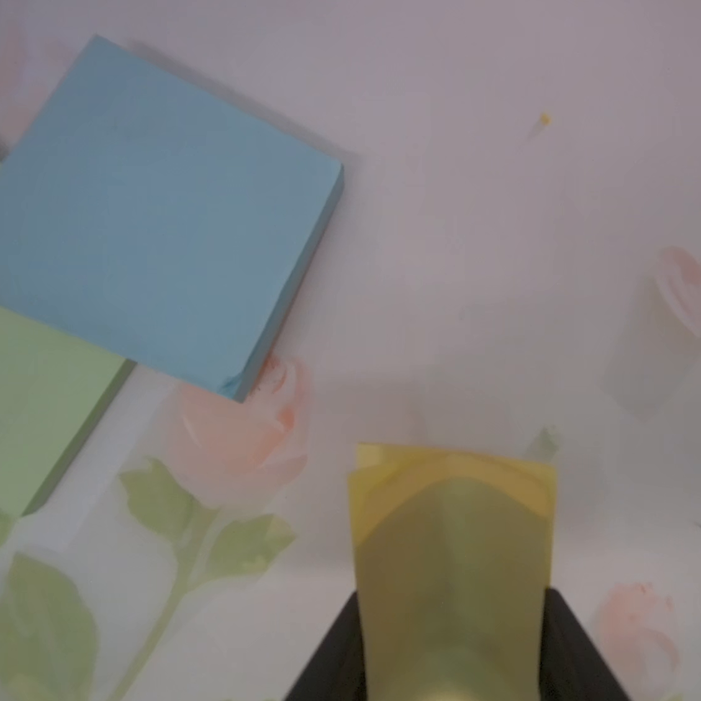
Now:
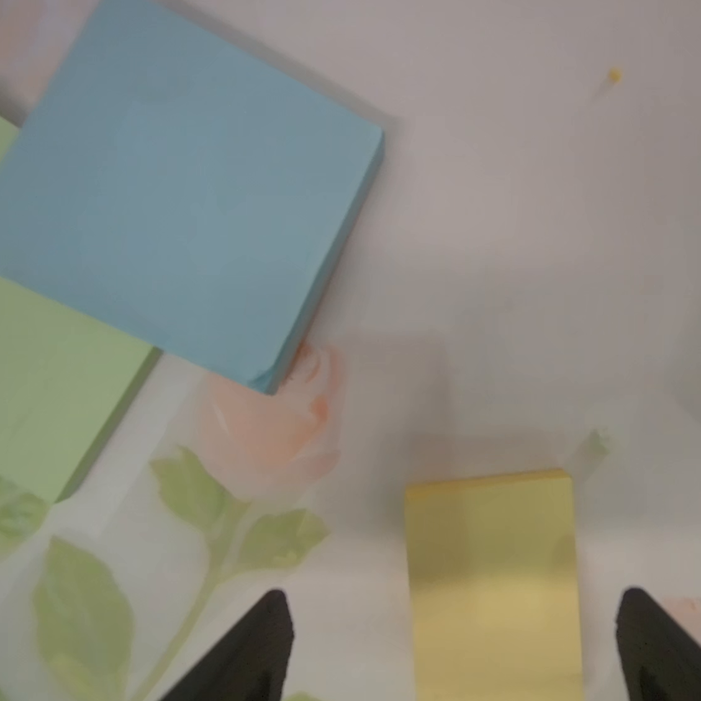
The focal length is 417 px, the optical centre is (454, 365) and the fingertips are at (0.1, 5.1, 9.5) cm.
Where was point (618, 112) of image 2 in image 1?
[549, 150]
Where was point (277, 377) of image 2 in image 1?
[246, 386]
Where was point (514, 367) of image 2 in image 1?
[467, 373]
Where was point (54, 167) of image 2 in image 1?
[37, 198]
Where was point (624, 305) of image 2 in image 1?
[563, 316]
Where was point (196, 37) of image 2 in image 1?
[173, 87]
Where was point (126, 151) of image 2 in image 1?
[106, 185]
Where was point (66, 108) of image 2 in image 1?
[49, 146]
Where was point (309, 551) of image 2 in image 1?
[277, 556]
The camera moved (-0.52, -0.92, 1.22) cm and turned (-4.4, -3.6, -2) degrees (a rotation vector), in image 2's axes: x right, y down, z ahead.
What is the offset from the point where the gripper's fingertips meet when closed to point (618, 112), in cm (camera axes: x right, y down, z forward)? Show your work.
Same point in image 1: (549, 150)
Lens distortion: small
With the camera's turn undone = (549, 150) rotated by (4.4, 3.6, 2) degrees = (590, 108)
Parallax in x = 590 - 618 = -28 px
Pixels from centre = 590 - 454 = 136 px
Depth = (focal length * move right - pixels from centre * move ahead) / parallax = (417 * (-0.52) - 136 * 1.22) / (-28) = (-216.84 - 165.92) / (-28) = -382.76 / (-28) = 13.7 cm
Right of the camera ~ 5.4 cm
Down from the camera ~ -7.8 cm
Offset = (right, down, depth) - fingertips = (5.4, -7.8, 13.7) - (0.1, 5.1, 9.5) = (5.3, -12.9, 4.2) cm
Would the fingertips close on that exact spot? no
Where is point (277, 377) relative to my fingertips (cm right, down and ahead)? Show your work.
Same point in image 1: (246, 386)
Lens distortion: small
With the camera's turn undone = (246, 386) rotated by (4.4, 3.6, 2) degrees = (278, 347)
Parallax in y = 347 - 377 = -30 px
Pixels from centre = 347 - 365 = -18 px
Depth = (focal length * move down - pixels from centre * move ahead) / parallax = (417 * (-0.92) - (-18) * 1.22) / (-30) = (-383.64 - (-21.96)) / (-30) = -361.68 / (-30) = 12.1 cm
Right of the camera = (x - centre x) * depth / focal length = (277 - 454) * 12.1 / 417 = -5.1 cm
Down from the camera = (y - centre y) * depth / focal length = (377 - 365) * 12.1 / 417 = 0.3 cm
Offset = (right, down, depth) - fingertips = (-5.1, 0.3, 12.1) - (0.1, 5.1, 9.5) = (-5.2, -4.8, 2.6) cm
Would the fingertips close on that exact spot? no
